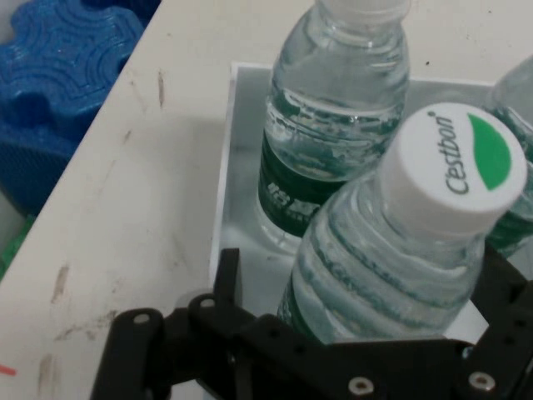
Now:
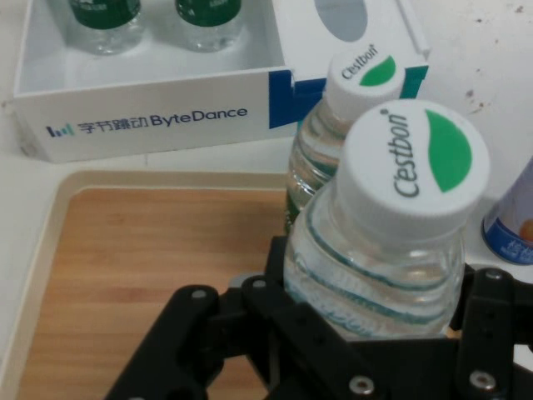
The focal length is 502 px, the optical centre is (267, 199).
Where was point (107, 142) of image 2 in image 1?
out of view
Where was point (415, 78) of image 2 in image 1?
out of view
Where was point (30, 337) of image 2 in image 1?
out of view
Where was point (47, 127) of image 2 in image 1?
out of view
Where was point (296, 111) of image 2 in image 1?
out of view
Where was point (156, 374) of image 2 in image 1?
on the gripper
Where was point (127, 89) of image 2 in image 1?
out of view
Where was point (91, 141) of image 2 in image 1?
out of view
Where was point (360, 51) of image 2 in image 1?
out of view
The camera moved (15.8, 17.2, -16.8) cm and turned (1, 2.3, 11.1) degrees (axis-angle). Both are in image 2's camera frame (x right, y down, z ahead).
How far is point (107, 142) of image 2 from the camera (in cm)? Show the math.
In image 1: out of view, so can't triangulate
Depth: about 40.5 cm
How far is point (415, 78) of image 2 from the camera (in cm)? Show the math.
In image 1: out of view, so can't triangulate
Depth: about 39.4 cm
